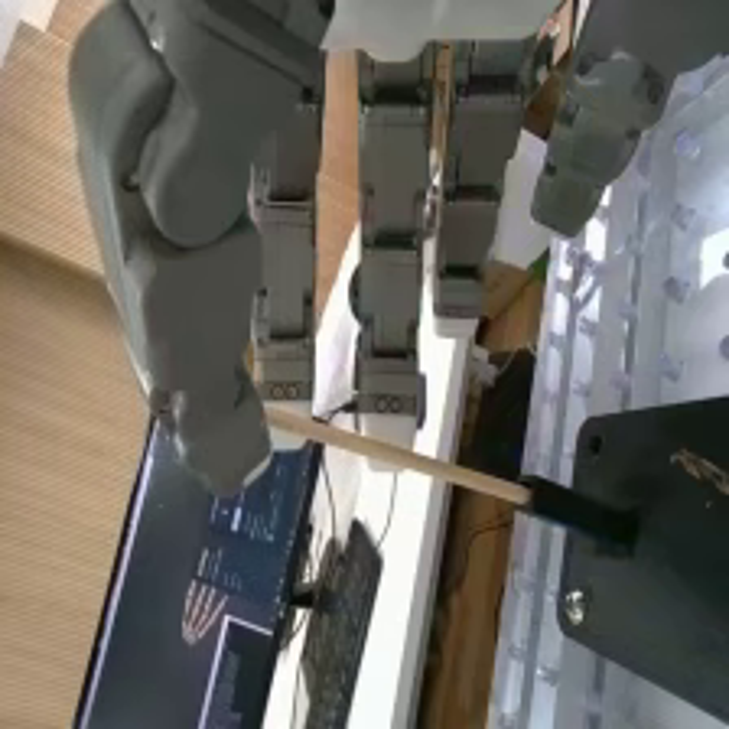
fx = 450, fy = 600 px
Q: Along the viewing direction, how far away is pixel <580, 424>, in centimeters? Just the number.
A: 22
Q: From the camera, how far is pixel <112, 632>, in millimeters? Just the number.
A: 801
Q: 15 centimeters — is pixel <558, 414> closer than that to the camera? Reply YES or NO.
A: NO
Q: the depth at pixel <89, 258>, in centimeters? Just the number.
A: 229
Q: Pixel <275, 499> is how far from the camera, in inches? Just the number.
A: 33
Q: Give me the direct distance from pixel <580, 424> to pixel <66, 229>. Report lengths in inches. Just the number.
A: 106
